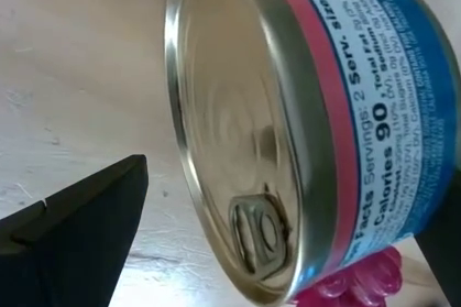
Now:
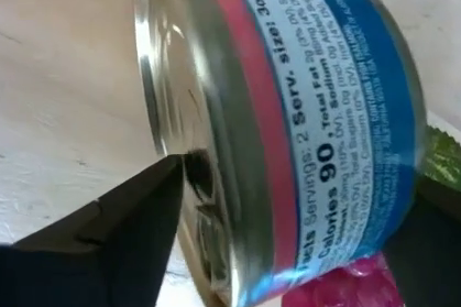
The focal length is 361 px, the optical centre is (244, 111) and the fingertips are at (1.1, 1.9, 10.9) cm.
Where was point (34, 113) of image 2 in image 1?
out of view
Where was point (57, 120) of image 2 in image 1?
[26, 97]
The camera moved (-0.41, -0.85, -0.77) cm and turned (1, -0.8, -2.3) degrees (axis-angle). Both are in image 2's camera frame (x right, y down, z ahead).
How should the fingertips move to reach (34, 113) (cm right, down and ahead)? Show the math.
Match in image 1: out of view, so can't triangulate
Estimated depth ~ 11.8 cm
Right of the camera = (x - centre x) * depth / focal length = (34 - 244) * 11.8 / 361 = -6.9 cm
Down from the camera = (y - centre y) * depth / focal length = (113 - 111) * 11.8 / 361 = 0.1 cm
Offset = (right, down, depth) - fingertips = (-6.9, 0.1, 11.8) - (1.1, 1.9, 10.9) = (-8.0, -1.8, 0.9) cm
Is that point where the fingertips would close? no
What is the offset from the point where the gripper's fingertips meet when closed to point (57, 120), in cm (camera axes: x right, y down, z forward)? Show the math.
Match in image 1: (26, 97)
Lens distortion: small
Corrected for the turn = (26, 97) rotated by (-1, 0.8, 2.3) degrees = (34, 95)
Disparity in y = 95 - 120 = -25 px
Pixels from centre = 95 - 111 = -16 px
Depth = (focal length * move down - pixels from centre * move ahead) / disparity = (361 * (-0.85) - (-16) * (-0.77)) / (-25) = (-306.85 - 12.32) / (-25) = -319.17 / (-25) = 12.8 cm
Right of the camera = (x - centre x) * depth / focal length = (57 - 244) * 12.8 / 361 = -6.6 cm
Down from the camera = (y - centre y) * depth / focal length = (120 - 111) * 12.8 / 361 = 0.3 cm
Offset = (right, down, depth) - fingertips = (-6.6, 0.3, 12.8) - (1.1, 1.9, 10.9) = (-7.7, -1.6, 1.9) cm
Is that point where the fingertips would close? no
